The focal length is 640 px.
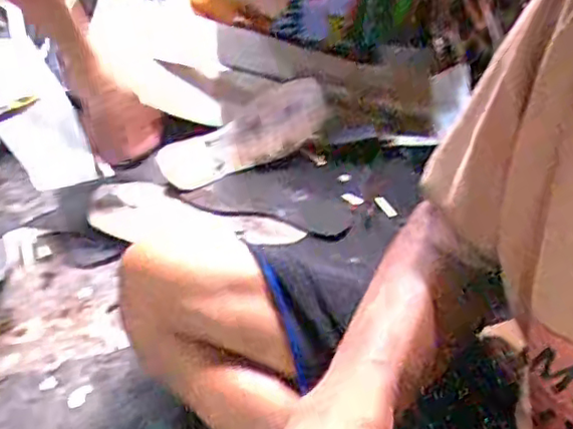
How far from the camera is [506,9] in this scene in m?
0.934

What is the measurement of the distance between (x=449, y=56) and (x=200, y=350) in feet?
1.997

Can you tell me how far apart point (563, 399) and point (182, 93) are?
87.2 cm

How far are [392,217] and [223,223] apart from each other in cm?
20.3

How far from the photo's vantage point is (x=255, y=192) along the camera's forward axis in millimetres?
810

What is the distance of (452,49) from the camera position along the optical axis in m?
0.920

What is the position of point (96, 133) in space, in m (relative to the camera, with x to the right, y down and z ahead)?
(-0.239, -0.102, 0.787)

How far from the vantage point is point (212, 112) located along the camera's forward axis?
1159mm

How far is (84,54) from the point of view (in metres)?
0.887

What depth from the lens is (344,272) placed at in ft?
2.397

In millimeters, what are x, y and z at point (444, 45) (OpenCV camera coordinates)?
(221, -238, 913)

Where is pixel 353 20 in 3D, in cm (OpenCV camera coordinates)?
(9.4, -27.5, 90.9)

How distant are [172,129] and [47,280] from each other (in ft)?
0.814

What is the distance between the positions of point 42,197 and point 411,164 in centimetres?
44.9

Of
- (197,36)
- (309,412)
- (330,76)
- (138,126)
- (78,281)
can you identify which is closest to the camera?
(309,412)

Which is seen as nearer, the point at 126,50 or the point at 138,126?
the point at 138,126

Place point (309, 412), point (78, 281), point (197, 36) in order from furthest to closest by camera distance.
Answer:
point (197, 36) → point (78, 281) → point (309, 412)

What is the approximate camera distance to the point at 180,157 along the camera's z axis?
803 millimetres

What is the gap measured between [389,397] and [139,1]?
786mm

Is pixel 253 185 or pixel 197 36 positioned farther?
pixel 197 36

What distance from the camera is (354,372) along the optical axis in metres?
0.333

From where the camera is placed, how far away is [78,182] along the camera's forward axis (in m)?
0.805

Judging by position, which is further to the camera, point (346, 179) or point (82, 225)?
point (346, 179)
